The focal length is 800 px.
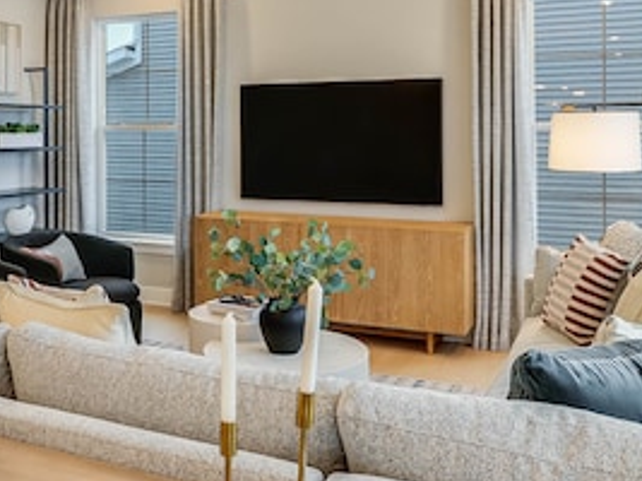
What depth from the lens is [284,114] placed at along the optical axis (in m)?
5.38

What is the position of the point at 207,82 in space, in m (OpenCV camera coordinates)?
(-0.80, -1.12, 5.53)

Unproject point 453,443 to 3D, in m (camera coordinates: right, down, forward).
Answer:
(0.22, 0.33, 1.38)

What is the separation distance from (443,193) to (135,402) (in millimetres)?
3623

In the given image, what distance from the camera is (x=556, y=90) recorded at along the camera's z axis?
4817mm

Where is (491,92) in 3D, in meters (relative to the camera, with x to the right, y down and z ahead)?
(1.02, -0.89, 4.75)

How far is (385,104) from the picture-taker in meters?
5.09

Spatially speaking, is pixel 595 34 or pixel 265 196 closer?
pixel 595 34

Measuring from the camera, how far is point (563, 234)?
4.93 metres

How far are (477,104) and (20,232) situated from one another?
314 cm

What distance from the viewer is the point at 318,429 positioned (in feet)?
4.93

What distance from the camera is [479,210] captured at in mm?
4841

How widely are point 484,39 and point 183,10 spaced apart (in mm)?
2161

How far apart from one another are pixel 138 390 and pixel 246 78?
13.6 ft

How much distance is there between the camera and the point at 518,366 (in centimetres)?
147

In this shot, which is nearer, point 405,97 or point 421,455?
point 421,455

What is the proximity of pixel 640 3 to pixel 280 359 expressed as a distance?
10.0 feet

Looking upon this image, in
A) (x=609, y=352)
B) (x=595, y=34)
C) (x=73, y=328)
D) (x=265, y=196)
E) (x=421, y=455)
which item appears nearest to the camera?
(x=421, y=455)

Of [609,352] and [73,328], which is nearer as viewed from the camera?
[609,352]

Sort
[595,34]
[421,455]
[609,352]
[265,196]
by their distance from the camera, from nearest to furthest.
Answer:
[421,455]
[609,352]
[595,34]
[265,196]

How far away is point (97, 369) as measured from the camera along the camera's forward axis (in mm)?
1732

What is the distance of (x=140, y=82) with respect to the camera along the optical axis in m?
6.08

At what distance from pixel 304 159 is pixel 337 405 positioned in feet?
13.1
